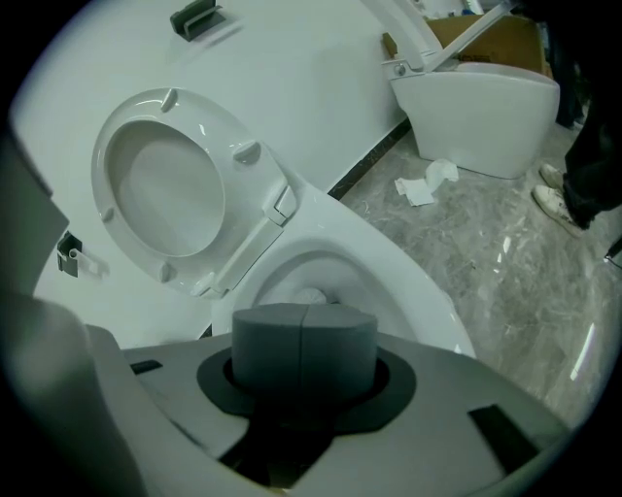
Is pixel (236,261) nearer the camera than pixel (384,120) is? yes
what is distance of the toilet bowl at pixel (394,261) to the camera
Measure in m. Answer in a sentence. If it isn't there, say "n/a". I'd estimate 0.133 metres.
